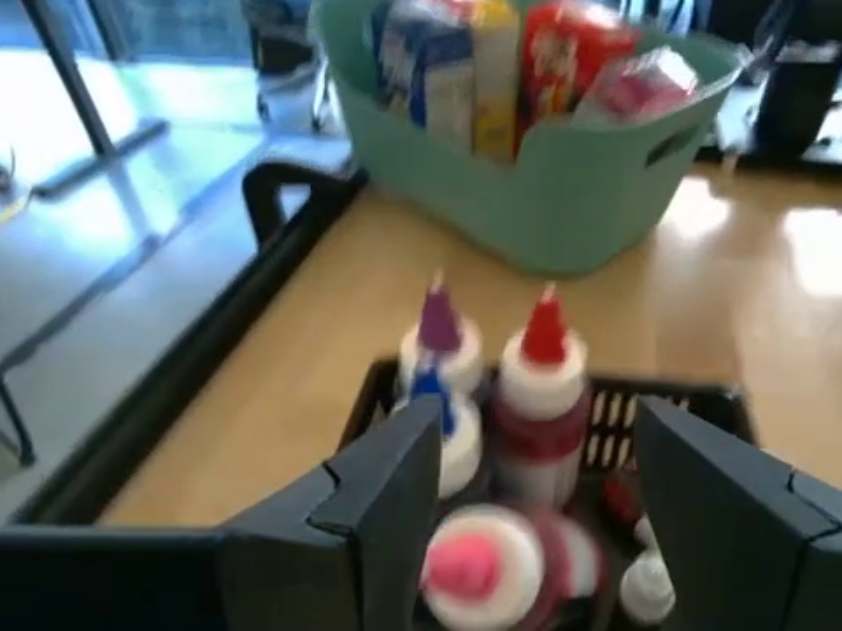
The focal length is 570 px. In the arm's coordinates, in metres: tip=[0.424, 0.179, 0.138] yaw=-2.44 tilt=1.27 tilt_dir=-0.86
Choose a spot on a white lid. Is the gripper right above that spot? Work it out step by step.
White lid: at (488, 519)
Where the gripper would land: (526, 562)
Offset right in the picture: about -0.009 m
Offset up in the picture: about 0.010 m
Picture right, in the arm's axes = (cos(yaw), sin(yaw)) = (cos(-2.44), sin(-2.44)) = (-0.764, -0.645)
Picture up, in the arm's axes = (-sin(yaw), cos(yaw)) = (0.645, -0.764)
Move = offset right * picture right + offset up * picture up = -0.009 * (-0.764, -0.645) + 0.010 * (0.645, -0.764) = (0.013, -0.002) m
Goal = tip + move = (0.424, 0.179) + (0.013, -0.002) = (0.437, 0.177) m
Length of the move = sqrt(0.013^2 + (-0.002)^2) = 0.013 m
Lined up (within 0.02 m)? 0.013 < 0.02, so yes
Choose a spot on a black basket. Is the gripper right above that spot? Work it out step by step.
Black basket: at (714, 402)
Where the gripper would land: (526, 562)
Offset right in the picture: about 0.084 m
Offset up in the picture: about 0.090 m
Picture right, in the arm's axes = (cos(yaw), sin(yaw)) = (cos(-2.44), sin(-2.44)) = (-0.764, -0.645)
Picture up, in the arm's axes = (-sin(yaw), cos(yaw)) = (0.645, -0.764)
Move = offset right * picture right + offset up * picture up = 0.084 * (-0.764, -0.645) + 0.090 * (0.645, -0.764) = (-0.006, -0.123) m
Goal = tip + move = (0.424, 0.179) + (-0.006, -0.123) = (0.418, 0.056) m
Length of the move = sqrt((-0.006)^2 + (-0.123)^2) = 0.123 m
Lined up (within 0.02 m)? 0.123 >= 0.02, so no
